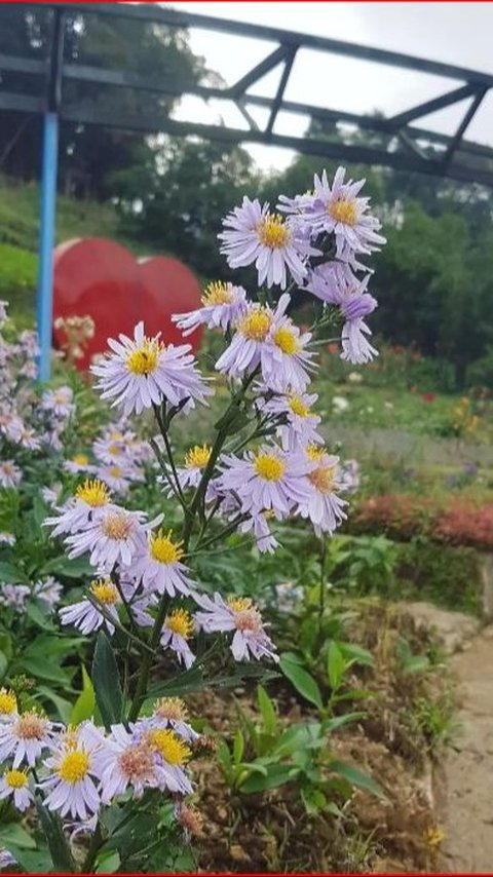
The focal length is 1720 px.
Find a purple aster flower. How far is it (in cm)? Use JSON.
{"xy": [149, 374], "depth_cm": 57.3}
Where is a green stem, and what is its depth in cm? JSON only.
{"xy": [187, 531], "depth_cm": 59.9}
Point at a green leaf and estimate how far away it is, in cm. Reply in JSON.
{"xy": [107, 682], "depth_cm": 60.5}
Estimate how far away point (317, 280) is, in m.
0.587
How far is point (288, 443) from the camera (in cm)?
59.2
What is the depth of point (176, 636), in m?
0.620
